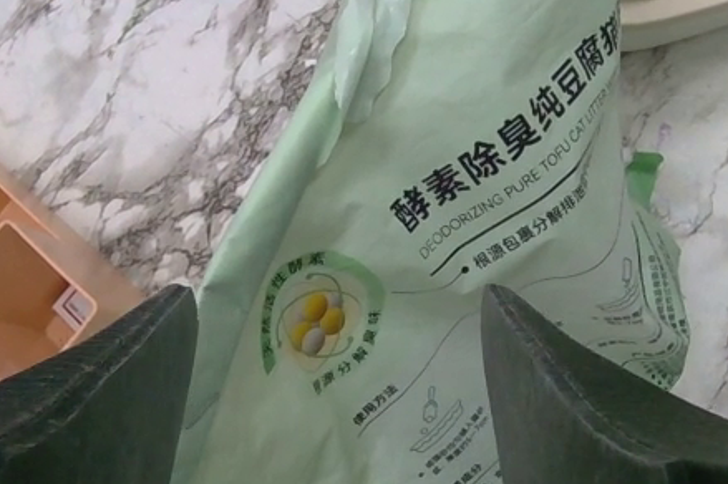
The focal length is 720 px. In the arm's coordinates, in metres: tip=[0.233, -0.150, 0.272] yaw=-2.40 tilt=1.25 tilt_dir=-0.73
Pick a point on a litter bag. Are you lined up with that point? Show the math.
Litter bag: at (440, 186)
Where the gripper would land, going straight down: (432, 374)
Offset right in the image ≈ 0.013 m
Offset up in the image ≈ 0.049 m
Image right, in the arm's axes = (cos(yaw), sin(yaw)) = (cos(-2.40), sin(-2.40)) = (-0.737, -0.675)
Image up, in the arm's axes = (-sin(yaw), cos(yaw)) = (0.675, -0.737)
Move = offset right × image right + offset up × image up = 0.013 × (-0.737, -0.675) + 0.049 × (0.675, -0.737) = (0.023, -0.045) m
Goal = tip + move = (0.233, -0.150) + (0.023, -0.045) = (0.256, -0.195) m
Length of the move = √(0.023² + (-0.045)²) = 0.051 m
Lined up (within 0.02 m)? 0.051 ≥ 0.02, so no
